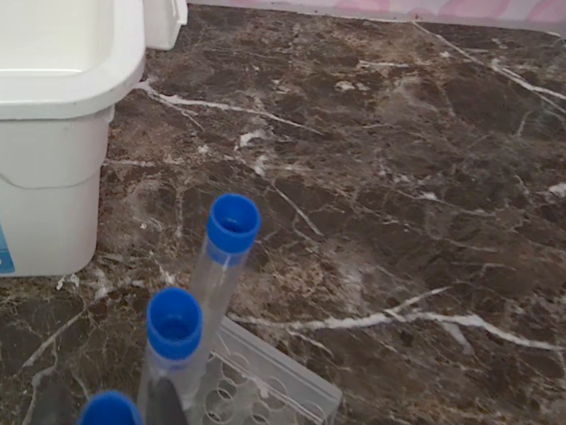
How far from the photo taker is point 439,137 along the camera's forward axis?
0.46m

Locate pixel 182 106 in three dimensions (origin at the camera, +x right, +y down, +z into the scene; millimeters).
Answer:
(-81, -79, 415)

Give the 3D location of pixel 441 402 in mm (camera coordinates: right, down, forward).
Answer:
(75, 91, 340)

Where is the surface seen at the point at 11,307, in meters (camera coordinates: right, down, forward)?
(-0.161, 0.057, 0.290)

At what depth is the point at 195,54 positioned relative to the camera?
0.45 m

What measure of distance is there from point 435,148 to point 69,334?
0.997 feet

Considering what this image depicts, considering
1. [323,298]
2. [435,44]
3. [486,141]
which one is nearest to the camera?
[323,298]

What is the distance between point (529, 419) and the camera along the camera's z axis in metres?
0.35

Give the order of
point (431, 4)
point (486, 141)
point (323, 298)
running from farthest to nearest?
1. point (431, 4)
2. point (486, 141)
3. point (323, 298)

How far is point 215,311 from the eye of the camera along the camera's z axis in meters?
0.20

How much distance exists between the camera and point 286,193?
1.285 feet

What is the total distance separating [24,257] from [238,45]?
0.929 feet

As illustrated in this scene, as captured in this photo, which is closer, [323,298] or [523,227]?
[323,298]

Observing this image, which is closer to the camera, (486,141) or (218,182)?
(218,182)

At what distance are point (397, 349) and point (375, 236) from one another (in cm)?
7.1

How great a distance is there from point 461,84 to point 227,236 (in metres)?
0.39

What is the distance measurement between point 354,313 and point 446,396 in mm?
56

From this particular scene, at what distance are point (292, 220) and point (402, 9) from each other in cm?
31.0

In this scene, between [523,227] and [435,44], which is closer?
[523,227]

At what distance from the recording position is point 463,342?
1.195ft

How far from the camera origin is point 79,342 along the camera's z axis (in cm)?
29.3

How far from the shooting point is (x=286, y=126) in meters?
0.43

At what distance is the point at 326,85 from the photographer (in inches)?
18.38
